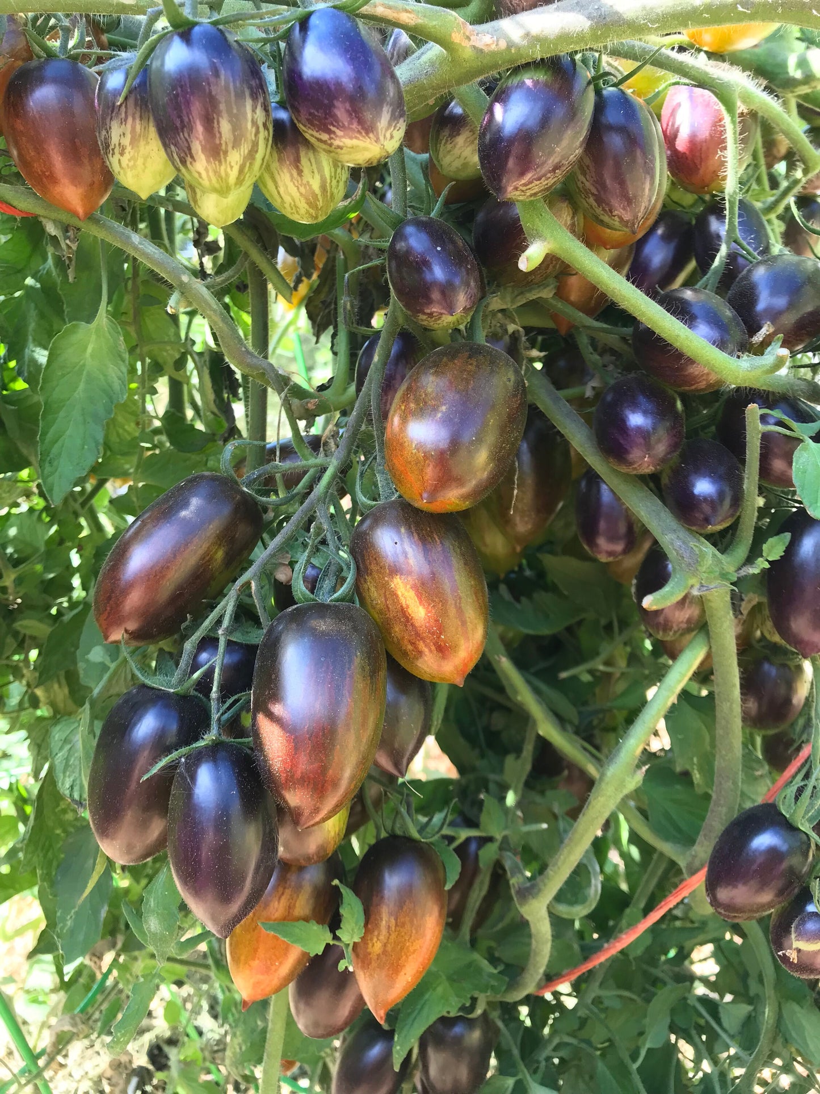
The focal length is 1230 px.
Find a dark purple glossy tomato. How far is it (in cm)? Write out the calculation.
Position in the image: (318, 707)
Endpoints: (307, 827), (327, 604)
Span in the image = √((327 − 307)² + (827 − 604)²) = 224 px
Actual span ≈ 5.0 cm
Distance from the camera = focal length × actual span ÷ span in the image = 1230 × 5.0 ÷ 224 = 27.5 cm
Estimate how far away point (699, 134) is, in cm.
36.0
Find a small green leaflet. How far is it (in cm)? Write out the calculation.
Position in the image: (79, 398)
Endpoints: (53, 501), (101, 309)
Span in the image = √((101 − 53)² + (501 − 309)²) = 198 px
Actual span ≈ 5.5 cm
Distance from the camera = focal length × actual span ÷ span in the image = 1230 × 5.5 ÷ 198 = 34.2 cm
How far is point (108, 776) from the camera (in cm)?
29.5
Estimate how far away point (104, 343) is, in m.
0.345
